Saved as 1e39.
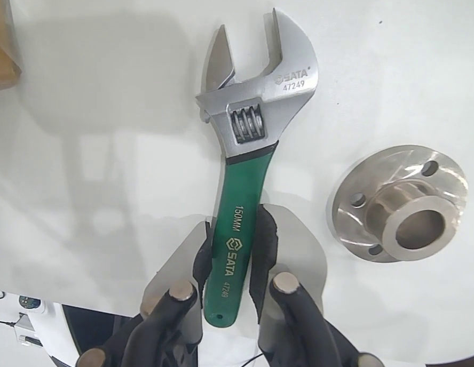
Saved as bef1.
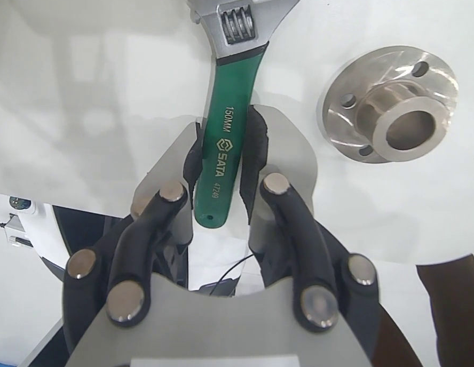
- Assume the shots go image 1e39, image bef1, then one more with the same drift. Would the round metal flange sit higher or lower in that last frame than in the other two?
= higher
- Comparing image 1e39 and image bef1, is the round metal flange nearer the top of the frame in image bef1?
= yes
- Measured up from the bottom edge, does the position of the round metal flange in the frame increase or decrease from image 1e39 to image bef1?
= increase
